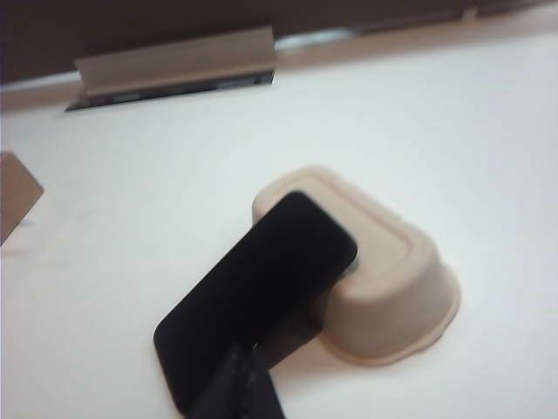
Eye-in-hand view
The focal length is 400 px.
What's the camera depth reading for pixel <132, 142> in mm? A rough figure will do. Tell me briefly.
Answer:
The camera sees pixel <132, 142> at a depth of 569 mm.
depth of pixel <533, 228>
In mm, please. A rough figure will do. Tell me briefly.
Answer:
The z-distance from the camera to pixel <533, 228> is 328 mm.
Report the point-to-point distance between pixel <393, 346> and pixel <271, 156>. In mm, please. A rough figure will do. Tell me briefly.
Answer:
From pixel <393, 346> to pixel <271, 156> it is 280 mm.
